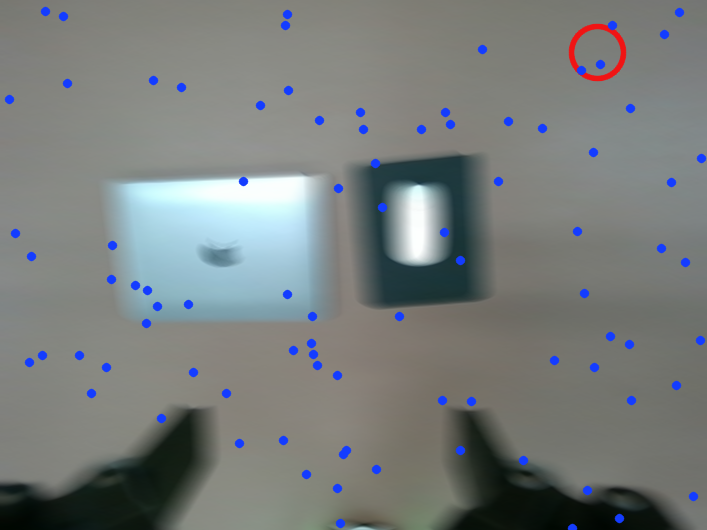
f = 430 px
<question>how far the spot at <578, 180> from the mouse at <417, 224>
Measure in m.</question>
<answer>about 0.232 meters</answer>
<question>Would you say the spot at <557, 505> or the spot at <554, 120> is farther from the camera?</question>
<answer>the spot at <554, 120></answer>
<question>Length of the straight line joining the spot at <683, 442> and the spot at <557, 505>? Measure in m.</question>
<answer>about 0.742 meters</answer>
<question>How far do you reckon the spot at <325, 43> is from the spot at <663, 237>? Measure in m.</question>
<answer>about 0.540 meters</answer>
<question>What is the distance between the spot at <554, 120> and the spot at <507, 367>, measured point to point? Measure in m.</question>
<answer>about 0.358 meters</answer>
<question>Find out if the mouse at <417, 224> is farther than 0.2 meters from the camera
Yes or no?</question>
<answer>yes</answer>
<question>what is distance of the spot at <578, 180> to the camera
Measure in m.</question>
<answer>about 0.588 meters</answer>
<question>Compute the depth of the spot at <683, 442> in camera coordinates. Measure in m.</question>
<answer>about 0.649 meters</answer>
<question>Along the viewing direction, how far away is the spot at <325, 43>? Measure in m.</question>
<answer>about 0.575 meters</answer>
